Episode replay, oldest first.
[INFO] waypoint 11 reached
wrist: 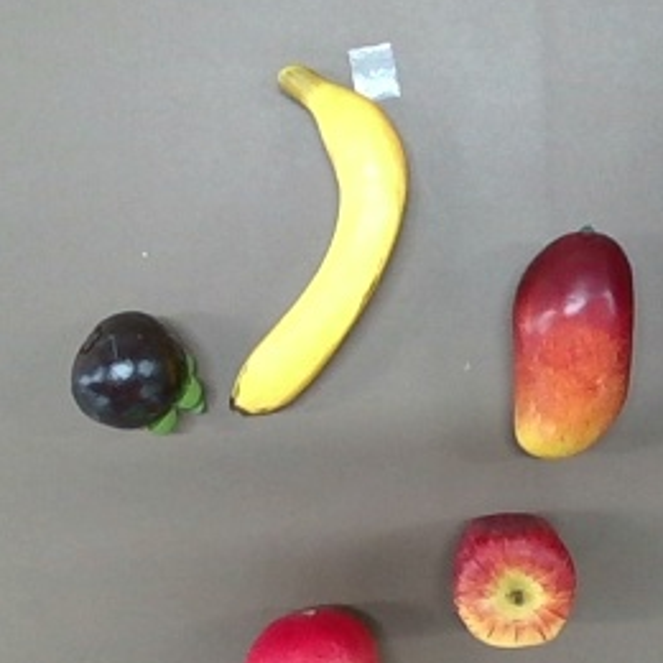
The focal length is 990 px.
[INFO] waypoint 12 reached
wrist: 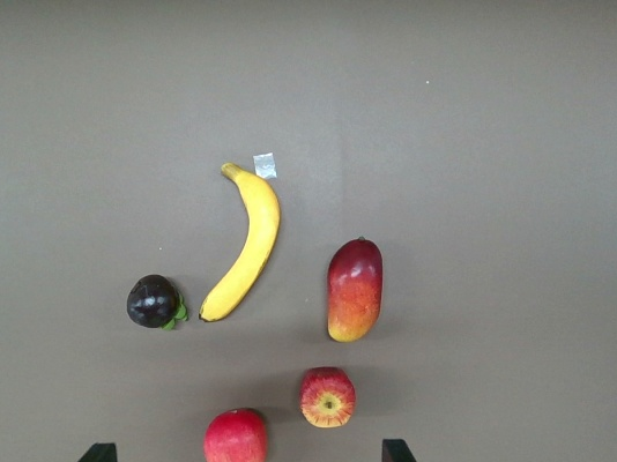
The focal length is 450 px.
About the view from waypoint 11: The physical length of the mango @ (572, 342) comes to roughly 0.12 m.
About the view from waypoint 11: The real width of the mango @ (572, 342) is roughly 0.06 m.
